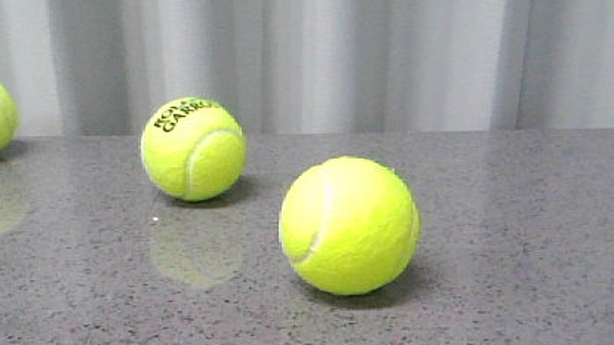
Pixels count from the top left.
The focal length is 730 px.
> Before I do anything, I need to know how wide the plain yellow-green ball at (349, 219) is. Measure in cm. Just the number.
6.5
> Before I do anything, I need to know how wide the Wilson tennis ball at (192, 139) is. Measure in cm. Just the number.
6.6
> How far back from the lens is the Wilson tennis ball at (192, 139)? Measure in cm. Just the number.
44.6
